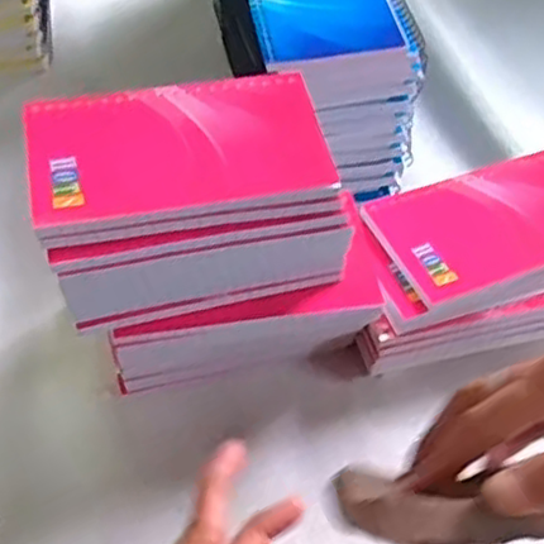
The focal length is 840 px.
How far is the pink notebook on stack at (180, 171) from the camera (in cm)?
38.3
